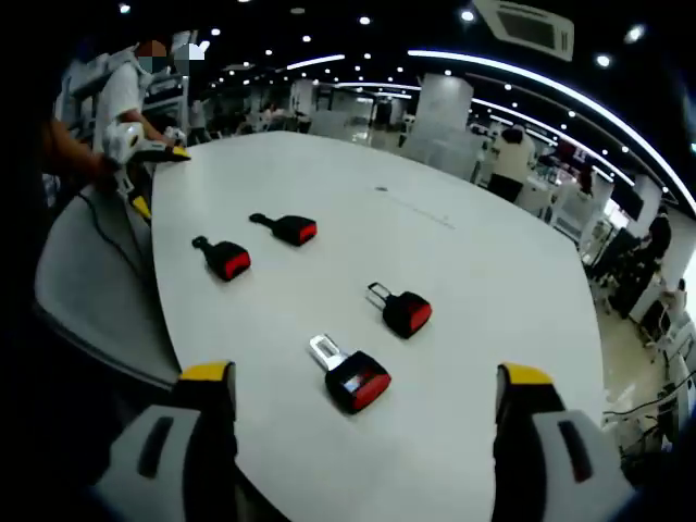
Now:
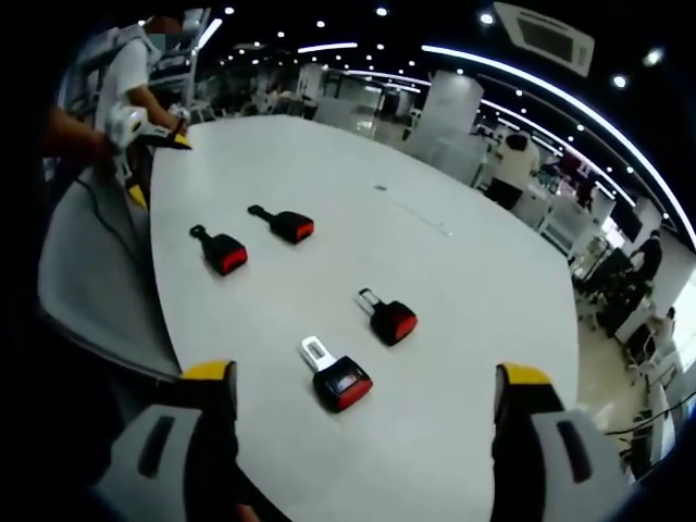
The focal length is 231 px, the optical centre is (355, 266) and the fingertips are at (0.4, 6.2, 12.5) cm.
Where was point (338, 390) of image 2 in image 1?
[353, 388]
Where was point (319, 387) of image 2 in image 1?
[332, 386]
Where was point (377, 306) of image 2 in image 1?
[388, 299]
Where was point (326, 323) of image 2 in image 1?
[336, 321]
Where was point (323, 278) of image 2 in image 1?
[330, 276]
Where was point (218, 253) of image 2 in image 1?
[220, 260]
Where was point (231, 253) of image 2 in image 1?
[233, 259]
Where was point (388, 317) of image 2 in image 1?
[401, 308]
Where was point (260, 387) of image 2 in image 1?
[268, 391]
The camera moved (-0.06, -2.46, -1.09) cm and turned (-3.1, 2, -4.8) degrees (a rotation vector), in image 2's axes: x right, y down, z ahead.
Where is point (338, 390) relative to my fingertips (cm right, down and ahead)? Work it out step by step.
Match in image 1: (353, 388)
Lens distortion: too large to triangulate
Estimated depth ≈ 19.8 cm
Right of the camera ≈ -1.7 cm
Down from the camera ≈ 11.9 cm
Offset = (right, down, depth) - fingertips = (-1.7, 11.9, 19.8) - (0.4, 6.2, 12.5) = (-2.1, 5.7, 7.3) cm
Between the fingers? no
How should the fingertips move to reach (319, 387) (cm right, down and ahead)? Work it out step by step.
Match in image 1: (332, 386)
Lens distortion: too large to triangulate
Estimated depth ≈ 20.4 cm
Right of the camera ≈ -3.6 cm
Down from the camera ≈ 12.0 cm
Offset = (right, down, depth) - fingertips = (-3.6, 12.0, 20.4) - (0.4, 6.2, 12.5) = (-4.0, 5.8, 7.9) cm
Between the fingers? no
